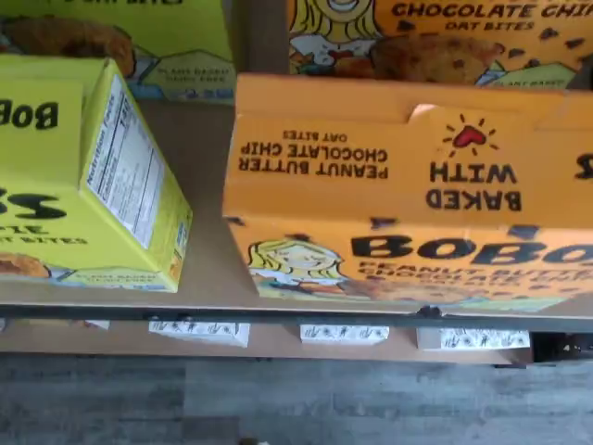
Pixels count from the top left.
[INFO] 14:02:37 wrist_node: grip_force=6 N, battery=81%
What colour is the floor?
The floor is grey.
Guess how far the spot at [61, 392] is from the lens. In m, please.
1.000 metres
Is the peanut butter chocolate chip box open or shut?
The peanut butter chocolate chip box is shut.
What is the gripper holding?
The gripper doesn't appear to be holding anything.
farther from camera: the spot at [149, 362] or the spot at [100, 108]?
the spot at [149, 362]
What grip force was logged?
The logged grip force was 6 N.
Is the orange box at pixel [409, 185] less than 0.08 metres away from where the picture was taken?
no
